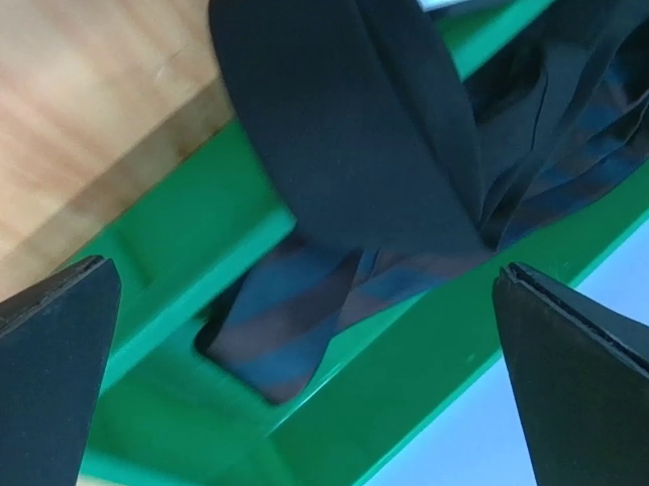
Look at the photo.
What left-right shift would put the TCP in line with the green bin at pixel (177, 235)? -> left 43 millimetres
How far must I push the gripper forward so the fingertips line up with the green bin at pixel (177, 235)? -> 47 millimetres
